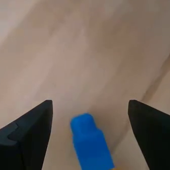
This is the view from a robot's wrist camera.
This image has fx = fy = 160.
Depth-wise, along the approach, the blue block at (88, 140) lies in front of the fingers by 3.9 cm.
